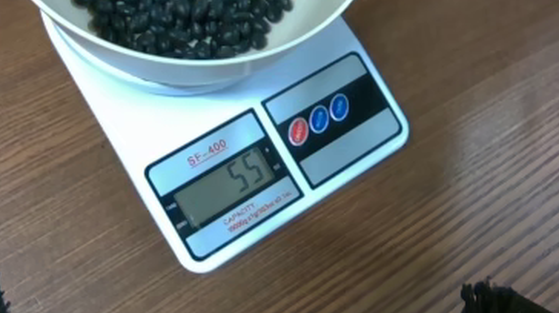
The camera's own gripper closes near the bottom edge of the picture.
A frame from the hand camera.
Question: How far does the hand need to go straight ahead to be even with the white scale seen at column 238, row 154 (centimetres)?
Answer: Looks like 16.2 centimetres.

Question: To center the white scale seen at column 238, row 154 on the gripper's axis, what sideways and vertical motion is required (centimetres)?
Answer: It's 0.5 centimetres left and 5.5 centimetres down.

